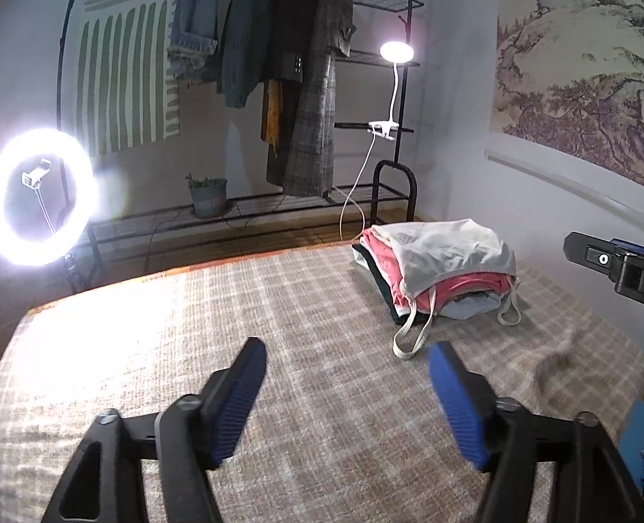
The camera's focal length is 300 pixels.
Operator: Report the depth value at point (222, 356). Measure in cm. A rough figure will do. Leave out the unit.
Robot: 38
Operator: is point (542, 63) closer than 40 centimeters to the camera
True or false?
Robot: False
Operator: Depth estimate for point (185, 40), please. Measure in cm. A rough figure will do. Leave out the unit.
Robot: 55
